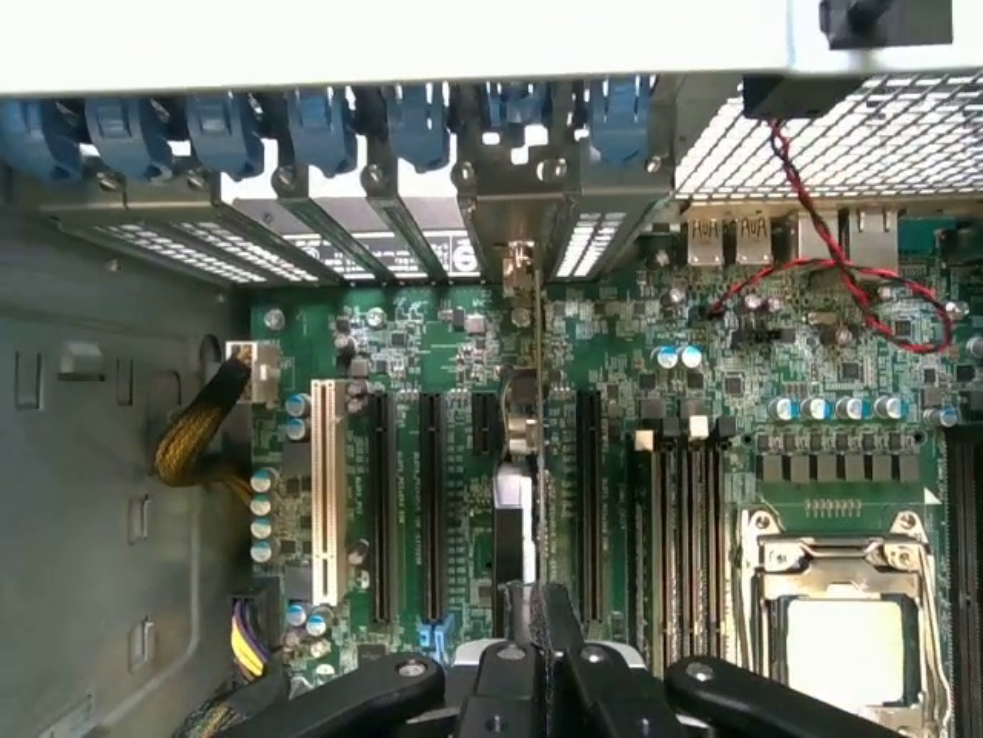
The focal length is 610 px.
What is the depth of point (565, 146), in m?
0.132
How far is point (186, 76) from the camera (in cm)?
9.3
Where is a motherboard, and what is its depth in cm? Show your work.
Location: (739, 483)
Opposite edges: (254, 478), (971, 478)
Size in the image = 971 - 254 = 717 px
True size ≈ 28.0 cm
Depth = focal length × true size / size in the image = 610 × 28.0 / 717 = 23.8 cm
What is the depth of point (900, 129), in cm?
14.7
